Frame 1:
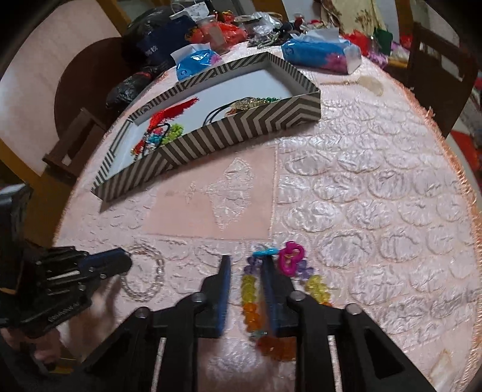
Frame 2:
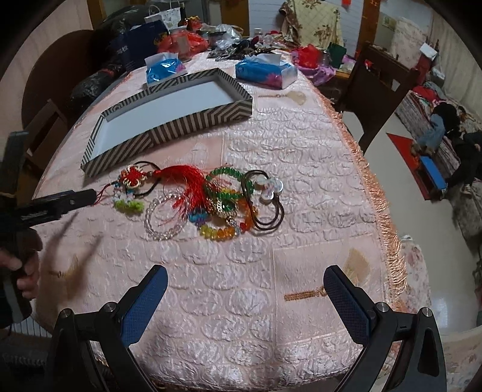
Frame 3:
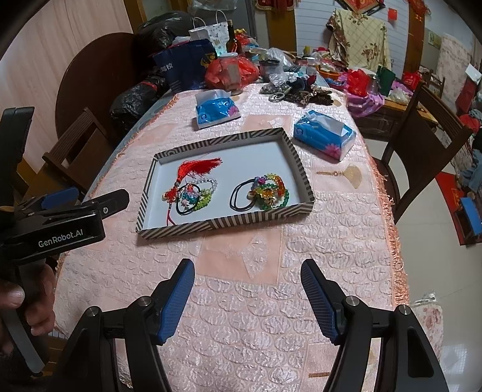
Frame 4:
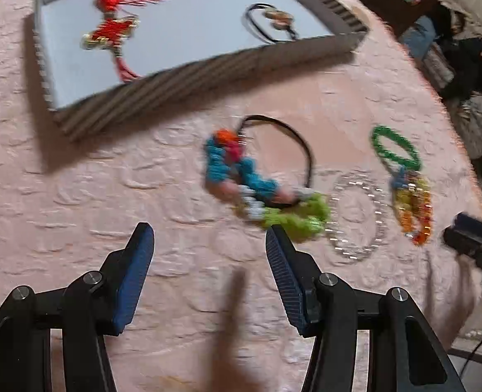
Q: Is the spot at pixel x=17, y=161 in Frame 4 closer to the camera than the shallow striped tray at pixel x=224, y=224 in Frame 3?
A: Yes.
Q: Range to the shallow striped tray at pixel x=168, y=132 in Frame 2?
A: 10.5 in.
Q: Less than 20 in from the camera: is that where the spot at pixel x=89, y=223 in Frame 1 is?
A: Yes.
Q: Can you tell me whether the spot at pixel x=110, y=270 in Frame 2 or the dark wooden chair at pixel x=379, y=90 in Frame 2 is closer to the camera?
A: The spot at pixel x=110, y=270 in Frame 2.
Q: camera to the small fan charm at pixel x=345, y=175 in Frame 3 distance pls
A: 14.7 in.
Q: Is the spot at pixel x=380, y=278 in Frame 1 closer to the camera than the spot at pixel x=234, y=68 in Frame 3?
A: Yes.
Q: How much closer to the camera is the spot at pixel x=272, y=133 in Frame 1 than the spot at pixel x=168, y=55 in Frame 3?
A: 19.8 in.
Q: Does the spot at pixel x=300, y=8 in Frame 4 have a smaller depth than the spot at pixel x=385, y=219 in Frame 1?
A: No.
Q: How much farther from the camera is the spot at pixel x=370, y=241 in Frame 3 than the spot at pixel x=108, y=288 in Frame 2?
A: 4.2 in.
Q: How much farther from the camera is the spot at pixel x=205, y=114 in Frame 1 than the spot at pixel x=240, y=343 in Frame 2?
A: 4.0 in.
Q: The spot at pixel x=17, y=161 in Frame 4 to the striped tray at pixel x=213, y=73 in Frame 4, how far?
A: 5.9 in.
